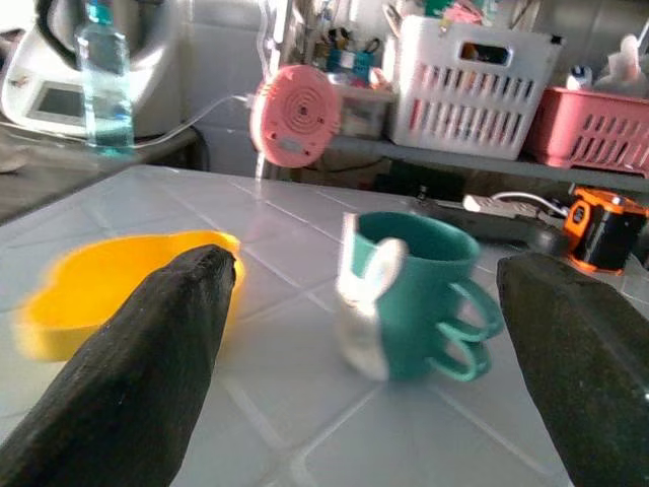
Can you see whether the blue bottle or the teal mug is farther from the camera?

The blue bottle.

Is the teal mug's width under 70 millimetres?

no

